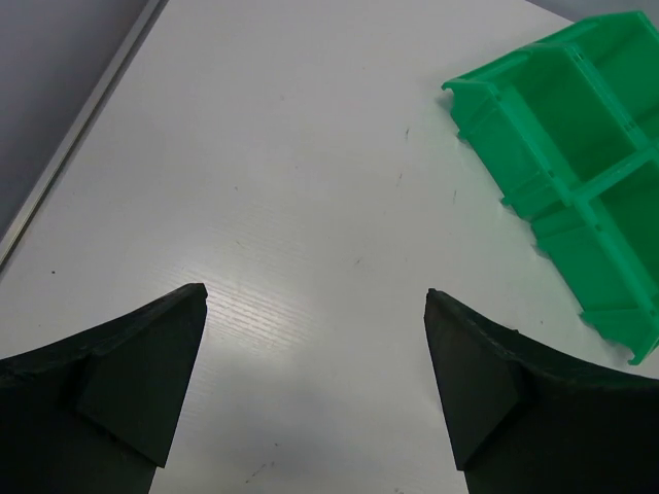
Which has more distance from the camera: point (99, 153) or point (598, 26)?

point (598, 26)

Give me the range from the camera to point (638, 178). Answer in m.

0.414 m

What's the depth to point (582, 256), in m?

0.395 m

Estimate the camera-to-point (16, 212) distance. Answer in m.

0.371 m

